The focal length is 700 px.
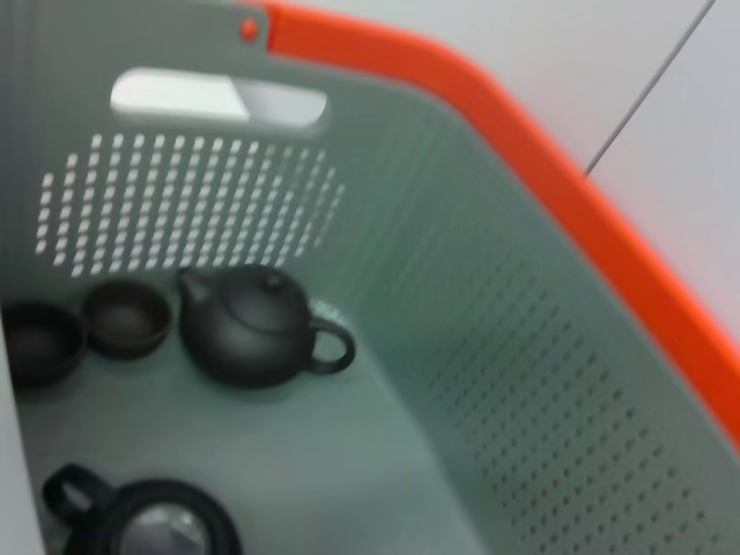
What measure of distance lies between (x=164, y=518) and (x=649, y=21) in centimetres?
31.9

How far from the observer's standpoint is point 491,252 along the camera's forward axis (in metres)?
0.38

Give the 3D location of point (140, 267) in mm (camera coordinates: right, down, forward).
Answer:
(-133, -7, 397)

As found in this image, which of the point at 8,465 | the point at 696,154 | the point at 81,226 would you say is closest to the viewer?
the point at 8,465

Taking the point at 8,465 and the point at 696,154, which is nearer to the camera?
the point at 8,465

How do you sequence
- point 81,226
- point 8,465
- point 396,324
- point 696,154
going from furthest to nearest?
point 396,324, point 81,226, point 696,154, point 8,465

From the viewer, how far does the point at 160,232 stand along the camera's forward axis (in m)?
0.39

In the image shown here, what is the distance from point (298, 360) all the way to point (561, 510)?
16.3cm

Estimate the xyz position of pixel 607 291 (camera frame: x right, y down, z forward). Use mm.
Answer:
(105, 5, 322)

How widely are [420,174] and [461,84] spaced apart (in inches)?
2.23

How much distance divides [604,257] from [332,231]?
175 millimetres

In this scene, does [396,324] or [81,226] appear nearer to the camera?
[81,226]

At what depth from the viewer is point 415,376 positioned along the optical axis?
437mm

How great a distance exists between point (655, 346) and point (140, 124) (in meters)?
0.26

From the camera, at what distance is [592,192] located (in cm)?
32.8

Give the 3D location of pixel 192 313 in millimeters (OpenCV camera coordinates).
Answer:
(-102, 19, 387)

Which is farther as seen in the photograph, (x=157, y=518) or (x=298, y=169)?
(x=298, y=169)

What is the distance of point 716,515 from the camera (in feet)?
0.95

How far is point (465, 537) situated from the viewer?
0.40 m

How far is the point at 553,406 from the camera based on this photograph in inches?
13.89

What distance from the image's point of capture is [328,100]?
369 mm

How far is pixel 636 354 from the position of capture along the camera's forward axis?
0.31m

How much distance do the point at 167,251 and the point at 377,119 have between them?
14.0 centimetres
